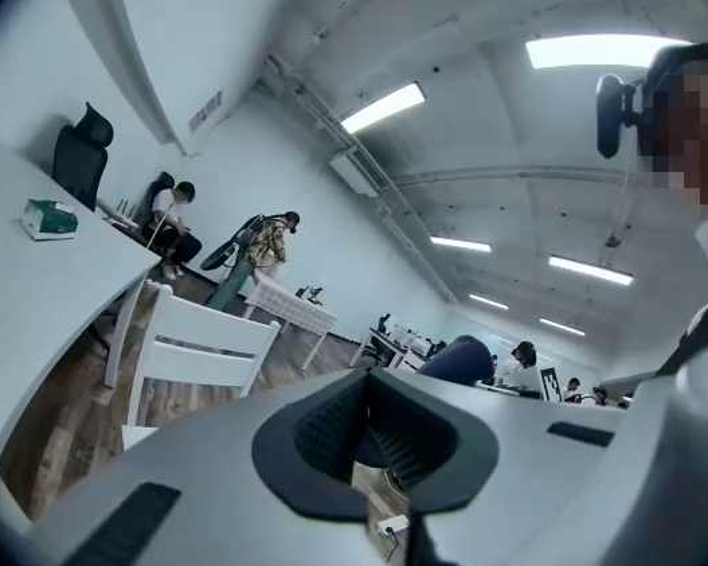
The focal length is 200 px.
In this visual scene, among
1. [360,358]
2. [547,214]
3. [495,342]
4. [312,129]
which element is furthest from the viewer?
[495,342]

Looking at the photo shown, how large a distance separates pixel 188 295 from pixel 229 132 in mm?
2339

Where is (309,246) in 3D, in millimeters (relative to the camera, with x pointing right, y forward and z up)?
(-793, 3533, 643)

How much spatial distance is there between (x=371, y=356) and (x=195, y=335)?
4228 mm

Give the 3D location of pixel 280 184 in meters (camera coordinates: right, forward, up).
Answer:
(-1.199, 2.953, 1.558)

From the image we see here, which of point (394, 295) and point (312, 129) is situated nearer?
point (312, 129)

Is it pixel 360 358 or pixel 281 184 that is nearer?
pixel 281 184

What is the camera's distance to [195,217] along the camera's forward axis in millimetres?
2386

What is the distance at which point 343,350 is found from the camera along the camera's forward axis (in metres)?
3.82

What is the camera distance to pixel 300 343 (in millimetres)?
3007

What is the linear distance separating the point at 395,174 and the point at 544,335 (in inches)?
219.22

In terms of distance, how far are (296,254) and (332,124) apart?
2.18 metres

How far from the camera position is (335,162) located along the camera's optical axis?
3017 mm

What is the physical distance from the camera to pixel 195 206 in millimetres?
2346

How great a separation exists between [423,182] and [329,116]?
5.853 feet

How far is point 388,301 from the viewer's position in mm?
5052

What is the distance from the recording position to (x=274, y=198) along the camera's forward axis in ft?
9.75

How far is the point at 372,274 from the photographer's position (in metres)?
4.53

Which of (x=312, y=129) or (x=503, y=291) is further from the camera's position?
(x=503, y=291)

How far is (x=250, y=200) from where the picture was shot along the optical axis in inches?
109.44

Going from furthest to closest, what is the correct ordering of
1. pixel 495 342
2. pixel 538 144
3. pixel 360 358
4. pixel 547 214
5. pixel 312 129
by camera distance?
1. pixel 495 342
2. pixel 360 358
3. pixel 312 129
4. pixel 547 214
5. pixel 538 144

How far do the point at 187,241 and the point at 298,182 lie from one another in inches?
75.72

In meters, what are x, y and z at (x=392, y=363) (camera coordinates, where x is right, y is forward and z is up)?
(0.521, 2.635, -1.107)
